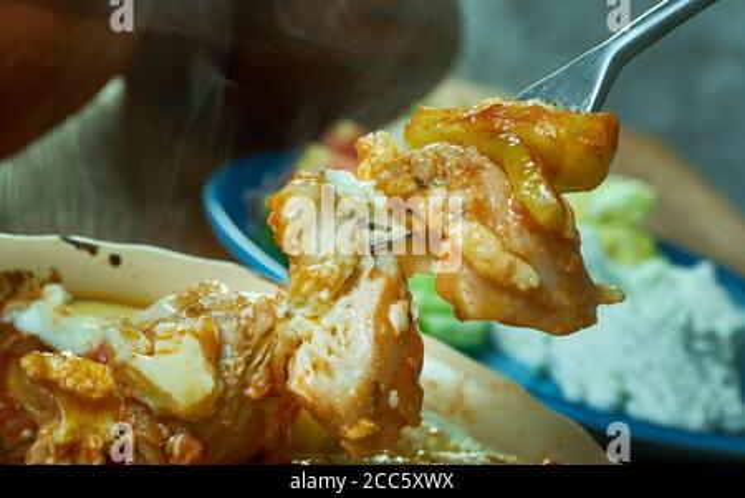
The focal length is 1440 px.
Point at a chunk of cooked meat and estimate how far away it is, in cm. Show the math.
Location: (350, 331)
Opposite edges: (300, 176), (383, 447)
Size in pixels = √((383 − 300)² + (447 − 176)²) = 283 px
Real size ≈ 5.8 cm
Depth = focal length × real size / size in pixels = 1440 × 5.8 / 283 = 29.5 cm
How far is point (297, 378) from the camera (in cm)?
29.5
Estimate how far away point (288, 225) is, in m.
0.295
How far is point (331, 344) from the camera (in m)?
0.294
